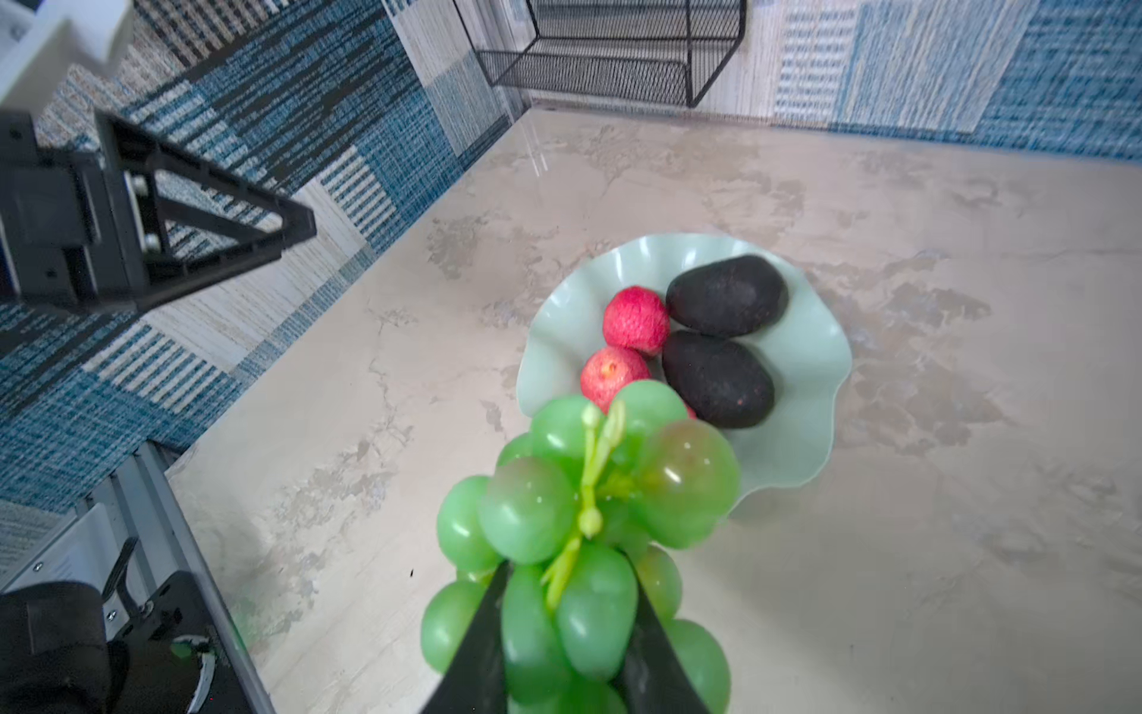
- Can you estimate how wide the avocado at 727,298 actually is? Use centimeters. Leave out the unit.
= 5.4
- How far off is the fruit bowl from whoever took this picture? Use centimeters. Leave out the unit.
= 27.9
